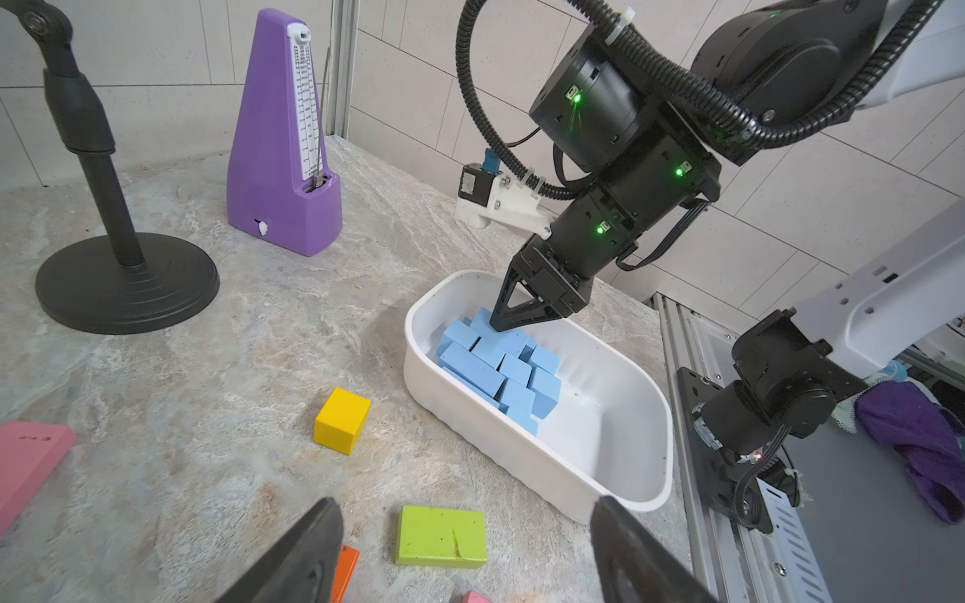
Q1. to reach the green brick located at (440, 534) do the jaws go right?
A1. No

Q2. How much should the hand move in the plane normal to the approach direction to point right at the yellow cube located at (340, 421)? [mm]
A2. Left 90 mm, down 80 mm

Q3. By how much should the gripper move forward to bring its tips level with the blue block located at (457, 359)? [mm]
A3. 195 mm

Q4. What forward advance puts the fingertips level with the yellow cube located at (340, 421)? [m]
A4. 0.117 m

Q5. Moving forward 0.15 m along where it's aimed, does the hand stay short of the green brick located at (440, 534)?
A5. No

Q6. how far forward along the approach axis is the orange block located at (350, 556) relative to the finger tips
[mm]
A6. 55 mm

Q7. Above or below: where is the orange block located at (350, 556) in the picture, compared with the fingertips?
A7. Below

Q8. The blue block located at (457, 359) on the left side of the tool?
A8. Yes

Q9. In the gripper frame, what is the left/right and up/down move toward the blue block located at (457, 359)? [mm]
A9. Left 10 mm, down 84 mm

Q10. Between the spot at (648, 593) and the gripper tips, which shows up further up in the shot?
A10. The gripper tips

